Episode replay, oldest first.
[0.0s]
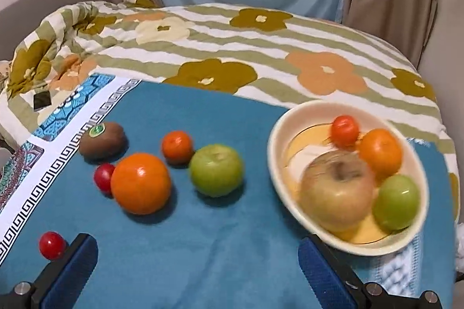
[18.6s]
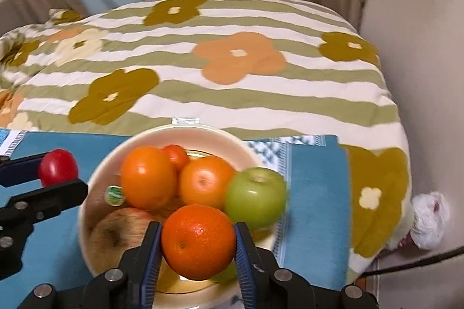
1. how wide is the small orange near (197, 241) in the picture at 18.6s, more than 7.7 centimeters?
no
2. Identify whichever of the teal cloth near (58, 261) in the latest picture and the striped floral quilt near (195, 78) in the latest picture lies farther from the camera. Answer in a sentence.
That would be the striped floral quilt.
